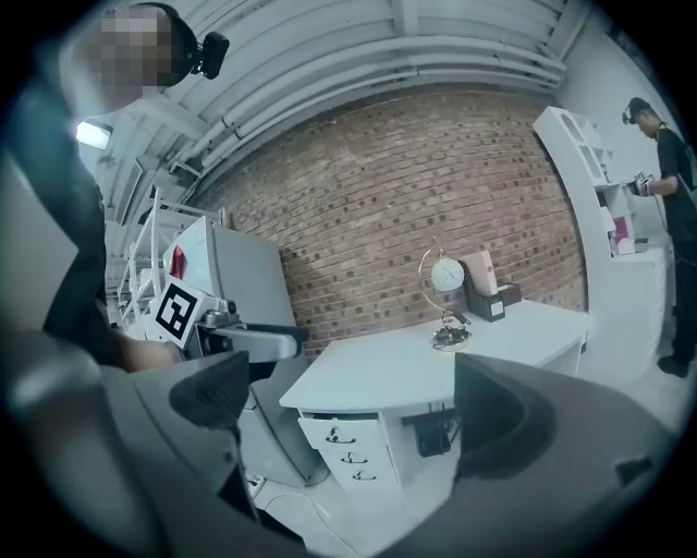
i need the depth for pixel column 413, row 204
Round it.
about 91 centimetres
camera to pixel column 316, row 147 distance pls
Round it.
about 104 centimetres
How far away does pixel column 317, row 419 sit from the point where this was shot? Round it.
about 48 centimetres
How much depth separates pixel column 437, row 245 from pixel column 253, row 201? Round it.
about 30 centimetres
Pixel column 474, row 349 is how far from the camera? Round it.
about 49 centimetres
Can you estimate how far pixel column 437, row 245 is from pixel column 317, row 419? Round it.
about 102 centimetres
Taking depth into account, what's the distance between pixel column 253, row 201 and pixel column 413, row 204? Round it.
about 123 centimetres
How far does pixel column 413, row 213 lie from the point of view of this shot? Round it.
about 91 centimetres
